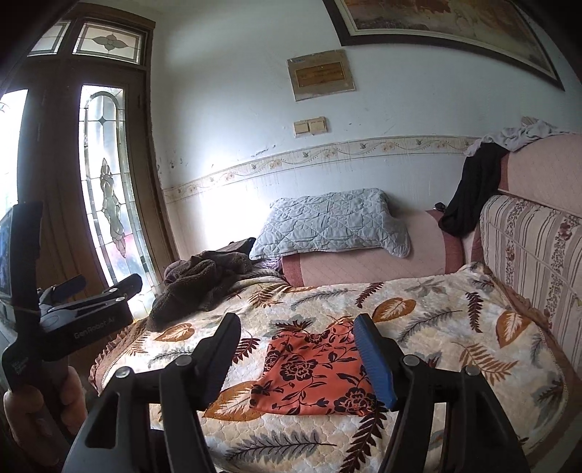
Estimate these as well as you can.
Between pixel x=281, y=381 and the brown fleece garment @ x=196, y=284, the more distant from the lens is the brown fleece garment @ x=196, y=284.
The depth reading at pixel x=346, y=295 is 78.5 cm.
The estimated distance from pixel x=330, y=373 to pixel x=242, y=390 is 21.0 cm.
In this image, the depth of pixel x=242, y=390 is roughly 43.8 cm.
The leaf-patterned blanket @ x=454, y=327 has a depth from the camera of 47.6 cm.
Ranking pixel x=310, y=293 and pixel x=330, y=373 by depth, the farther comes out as pixel x=310, y=293.
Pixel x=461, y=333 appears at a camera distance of 44.4 cm.
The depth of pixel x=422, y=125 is 86.0 cm.
